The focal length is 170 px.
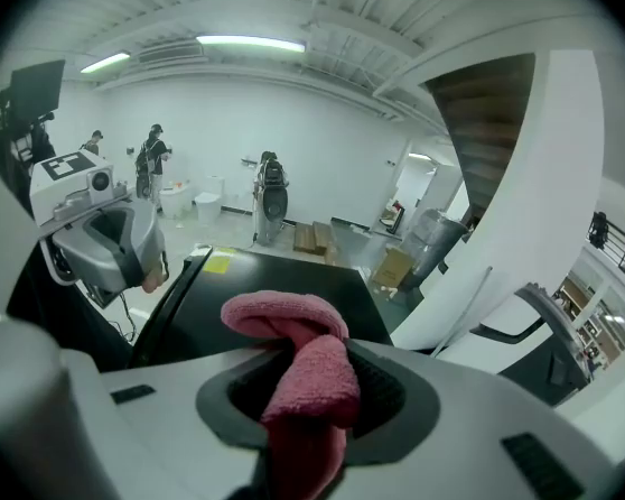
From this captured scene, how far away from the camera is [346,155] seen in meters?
2.960

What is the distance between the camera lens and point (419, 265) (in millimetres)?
2014

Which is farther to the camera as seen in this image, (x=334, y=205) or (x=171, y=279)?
(x=334, y=205)

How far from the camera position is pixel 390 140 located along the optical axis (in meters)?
2.827

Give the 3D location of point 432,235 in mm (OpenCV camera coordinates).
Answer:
(1531, -192, 1880)

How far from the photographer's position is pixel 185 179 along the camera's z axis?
9.420 feet

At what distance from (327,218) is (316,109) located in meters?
2.117

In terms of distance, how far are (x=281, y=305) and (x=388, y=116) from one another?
3.664 metres

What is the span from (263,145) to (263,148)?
61 millimetres

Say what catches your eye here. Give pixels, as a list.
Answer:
- cloth (300, 355)

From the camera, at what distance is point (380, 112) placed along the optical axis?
2459 millimetres

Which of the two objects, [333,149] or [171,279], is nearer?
[171,279]

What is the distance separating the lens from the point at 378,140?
9.290ft

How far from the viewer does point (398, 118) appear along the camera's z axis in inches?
92.55

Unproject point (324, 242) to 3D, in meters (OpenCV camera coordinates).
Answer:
(0.204, -0.129, 2.944)

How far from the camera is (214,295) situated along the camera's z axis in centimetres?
24.5

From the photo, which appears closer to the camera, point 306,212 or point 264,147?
point 264,147

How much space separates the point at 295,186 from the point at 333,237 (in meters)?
1.235
